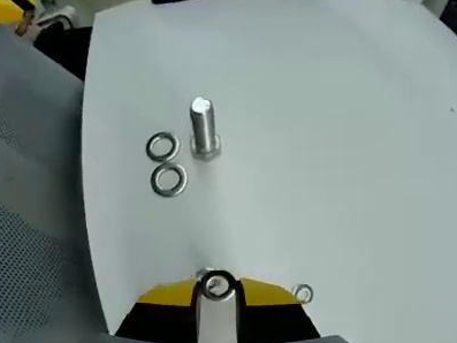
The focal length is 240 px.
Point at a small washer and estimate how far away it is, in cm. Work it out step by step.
Location: (164, 136)
Edges: (146, 146), (179, 146)
Size in pixels = 179 − 146 = 33 px
True size ≈ 3.5 cm
Distance = focal length × true size ÷ size in pixels = 240 × 3.5 ÷ 33 = 25.5 cm
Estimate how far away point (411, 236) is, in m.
0.196
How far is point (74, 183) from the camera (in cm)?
26.4
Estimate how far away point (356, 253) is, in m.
0.197
